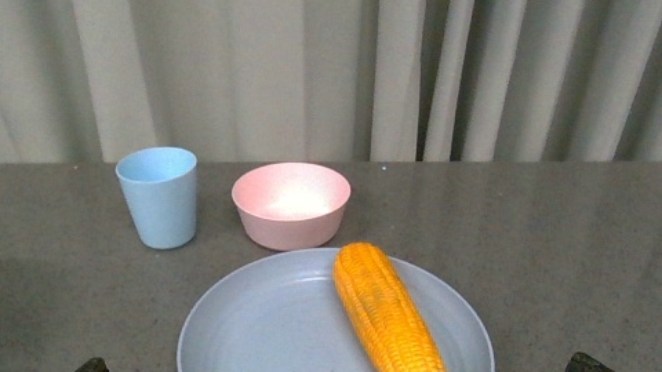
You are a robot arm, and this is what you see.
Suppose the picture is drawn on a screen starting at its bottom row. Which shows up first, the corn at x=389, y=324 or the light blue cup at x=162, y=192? The corn
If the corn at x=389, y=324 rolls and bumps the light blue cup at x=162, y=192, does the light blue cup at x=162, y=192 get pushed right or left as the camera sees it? Left
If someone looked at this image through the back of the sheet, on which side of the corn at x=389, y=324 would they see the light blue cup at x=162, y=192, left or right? Right
